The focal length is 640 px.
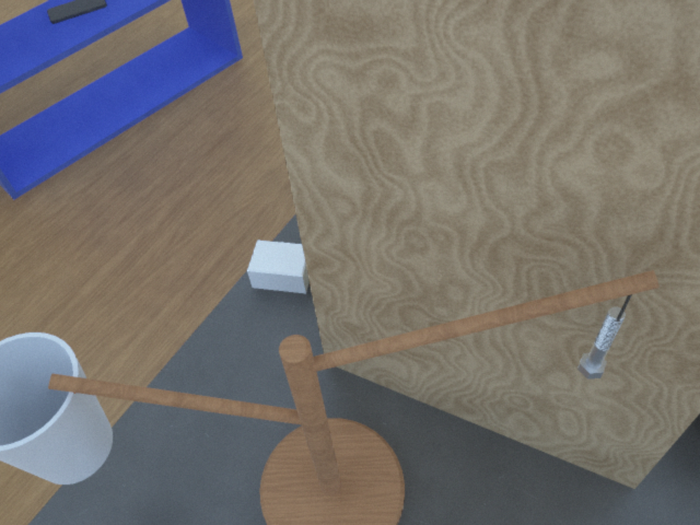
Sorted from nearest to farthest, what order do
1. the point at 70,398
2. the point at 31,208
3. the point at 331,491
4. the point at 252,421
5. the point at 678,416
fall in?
the point at 70,398 → the point at 678,416 → the point at 331,491 → the point at 252,421 → the point at 31,208

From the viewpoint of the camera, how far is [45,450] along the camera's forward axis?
35.8cm

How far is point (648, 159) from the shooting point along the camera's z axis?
27.0 centimetres

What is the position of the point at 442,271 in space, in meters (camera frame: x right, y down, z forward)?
(0.056, 0.006, 0.392)

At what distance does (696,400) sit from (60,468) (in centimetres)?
38.0

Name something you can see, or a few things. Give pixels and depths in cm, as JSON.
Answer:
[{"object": "block", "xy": [278, 267], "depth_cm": 60.3}, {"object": "cup", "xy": [24, 404], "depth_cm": 41.2}, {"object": "bolt", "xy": [601, 347], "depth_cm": 33.6}]

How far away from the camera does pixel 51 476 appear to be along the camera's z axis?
0.393 meters

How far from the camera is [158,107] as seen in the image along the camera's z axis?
1.775m

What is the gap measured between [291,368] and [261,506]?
0.211 m

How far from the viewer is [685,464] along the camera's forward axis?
499 mm

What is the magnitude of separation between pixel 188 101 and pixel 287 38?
5.218ft

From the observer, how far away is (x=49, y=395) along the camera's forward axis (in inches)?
16.64

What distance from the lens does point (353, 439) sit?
512 millimetres

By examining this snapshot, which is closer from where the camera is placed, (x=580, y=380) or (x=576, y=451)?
(x=580, y=380)

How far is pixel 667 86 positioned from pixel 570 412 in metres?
0.269

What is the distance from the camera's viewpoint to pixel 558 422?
1.531 feet

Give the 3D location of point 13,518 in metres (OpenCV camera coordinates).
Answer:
(-0.595, 0.454, 1.103)

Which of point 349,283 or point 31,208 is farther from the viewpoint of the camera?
point 31,208
